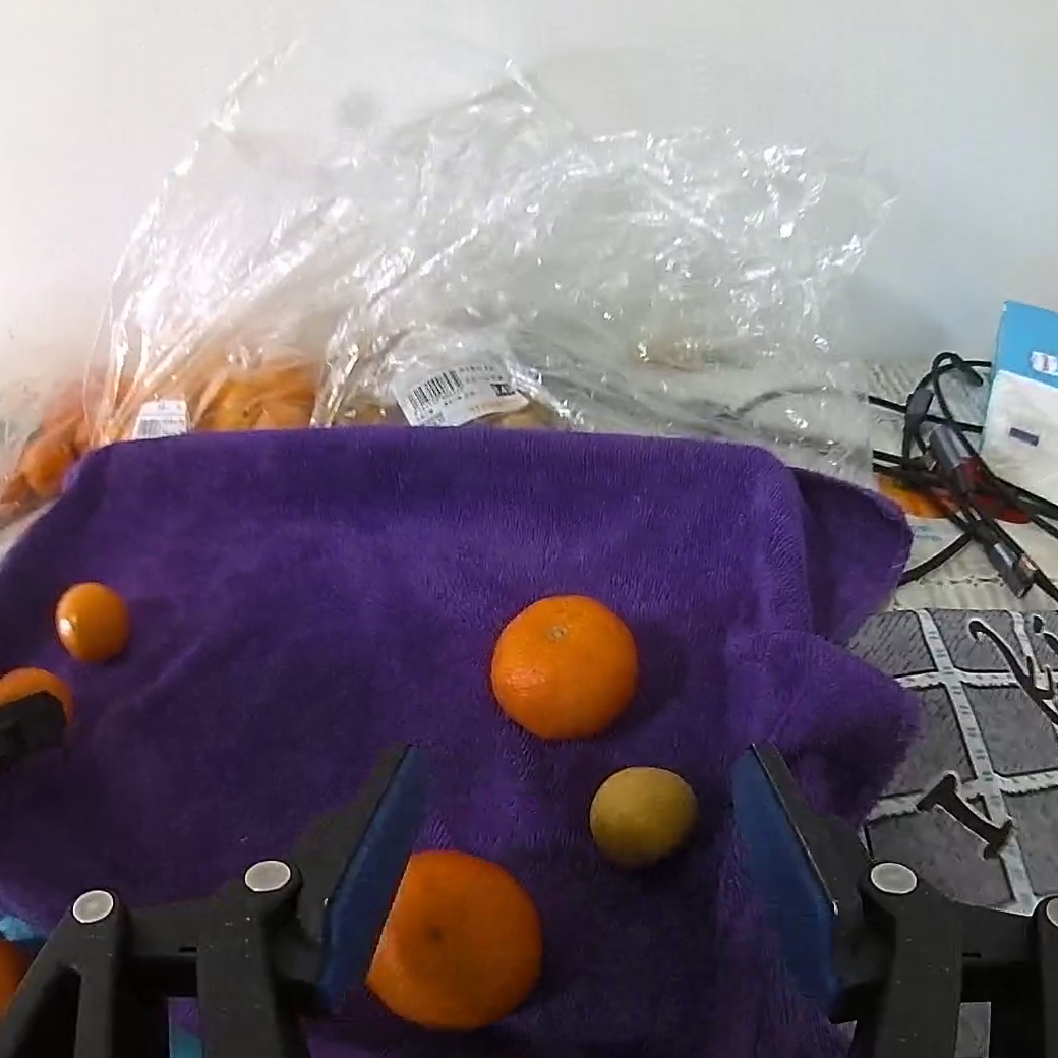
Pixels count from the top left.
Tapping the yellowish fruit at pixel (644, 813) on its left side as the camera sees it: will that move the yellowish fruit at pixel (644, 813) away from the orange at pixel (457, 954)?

Yes.

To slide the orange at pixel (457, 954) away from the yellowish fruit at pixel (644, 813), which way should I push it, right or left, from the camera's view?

Left.

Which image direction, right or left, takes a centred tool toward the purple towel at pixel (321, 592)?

Left.

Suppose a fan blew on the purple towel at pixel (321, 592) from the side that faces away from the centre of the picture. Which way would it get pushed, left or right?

Right.

